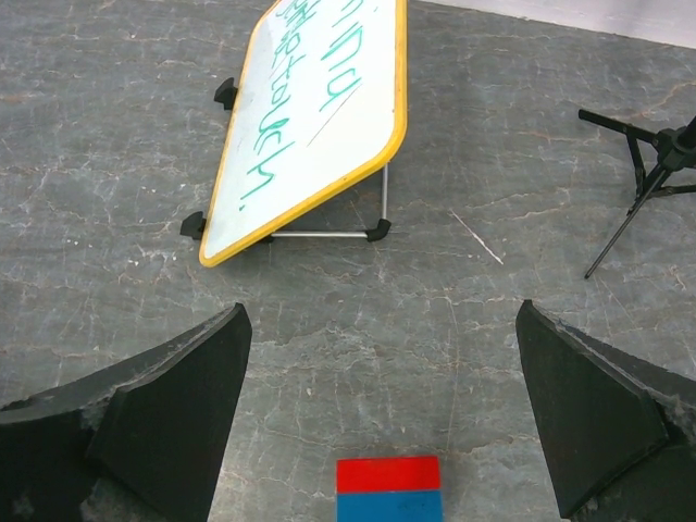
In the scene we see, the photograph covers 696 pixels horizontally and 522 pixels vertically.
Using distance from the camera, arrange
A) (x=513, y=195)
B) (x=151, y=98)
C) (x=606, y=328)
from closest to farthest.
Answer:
1. (x=606, y=328)
2. (x=513, y=195)
3. (x=151, y=98)

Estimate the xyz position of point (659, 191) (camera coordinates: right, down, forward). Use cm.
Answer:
(27.4, -6.1, 38.9)

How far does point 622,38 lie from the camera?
0.51 meters

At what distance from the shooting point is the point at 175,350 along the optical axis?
106 millimetres

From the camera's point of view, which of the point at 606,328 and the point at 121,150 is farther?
the point at 121,150

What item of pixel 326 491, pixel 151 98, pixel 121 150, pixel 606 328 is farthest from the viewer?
pixel 151 98

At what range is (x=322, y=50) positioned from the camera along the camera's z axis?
1.169ft

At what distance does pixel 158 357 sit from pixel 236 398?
43mm

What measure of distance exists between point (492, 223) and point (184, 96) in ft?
1.12

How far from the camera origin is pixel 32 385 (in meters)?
0.37

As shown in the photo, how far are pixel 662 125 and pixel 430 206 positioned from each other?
0.854ft

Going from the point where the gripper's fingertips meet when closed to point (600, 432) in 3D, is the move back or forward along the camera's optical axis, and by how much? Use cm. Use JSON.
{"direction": "back", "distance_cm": 6.1}

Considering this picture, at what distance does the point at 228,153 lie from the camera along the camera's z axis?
0.42 meters

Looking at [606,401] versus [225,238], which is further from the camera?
[225,238]

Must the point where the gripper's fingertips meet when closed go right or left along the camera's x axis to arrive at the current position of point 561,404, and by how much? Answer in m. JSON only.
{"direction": "right", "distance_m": 0.040}

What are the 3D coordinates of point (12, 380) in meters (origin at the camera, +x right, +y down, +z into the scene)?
(-0.248, 0.089, 0.369)

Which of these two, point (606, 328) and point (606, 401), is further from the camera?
point (606, 328)

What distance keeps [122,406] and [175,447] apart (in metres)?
0.02

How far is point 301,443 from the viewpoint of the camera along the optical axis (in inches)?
13.01

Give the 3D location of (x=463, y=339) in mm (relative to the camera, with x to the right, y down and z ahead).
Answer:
(90, 61, 356)

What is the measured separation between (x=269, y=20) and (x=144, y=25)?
17.7 cm

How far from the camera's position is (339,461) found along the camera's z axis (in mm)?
294

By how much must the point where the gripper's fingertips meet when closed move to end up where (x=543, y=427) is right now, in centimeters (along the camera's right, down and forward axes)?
(4.1, 2.7, -2.8)

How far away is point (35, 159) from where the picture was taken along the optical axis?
47.3 cm

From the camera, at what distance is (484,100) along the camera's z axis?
0.47 metres

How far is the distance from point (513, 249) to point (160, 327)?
0.964ft

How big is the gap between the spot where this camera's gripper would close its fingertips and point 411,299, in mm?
230
